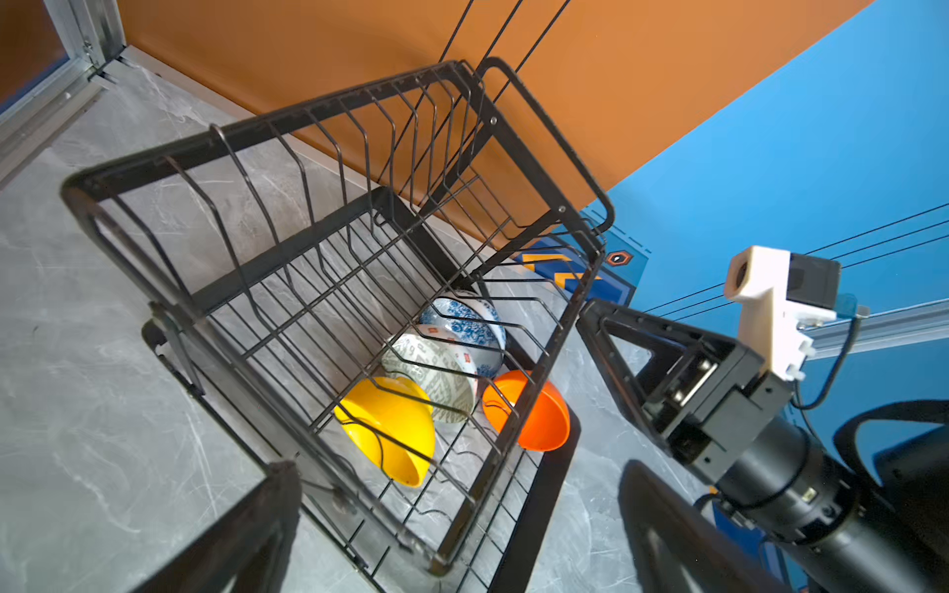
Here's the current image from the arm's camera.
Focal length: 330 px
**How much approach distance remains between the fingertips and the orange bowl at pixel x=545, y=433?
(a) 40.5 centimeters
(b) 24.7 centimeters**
b

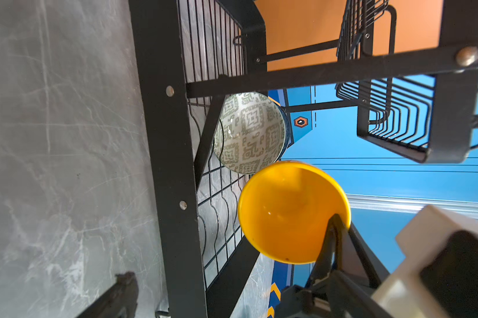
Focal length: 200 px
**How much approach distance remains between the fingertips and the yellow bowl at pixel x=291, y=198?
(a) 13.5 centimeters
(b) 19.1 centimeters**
a

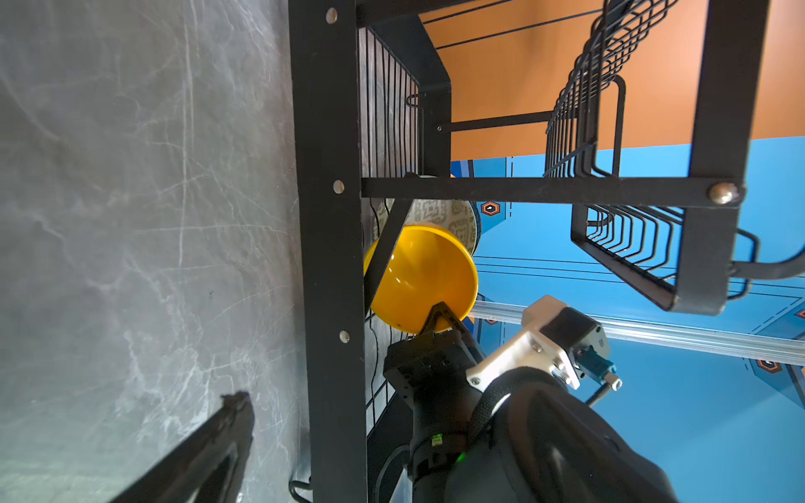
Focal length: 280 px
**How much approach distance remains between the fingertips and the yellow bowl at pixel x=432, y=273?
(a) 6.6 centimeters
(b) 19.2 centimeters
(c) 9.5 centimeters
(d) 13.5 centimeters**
b

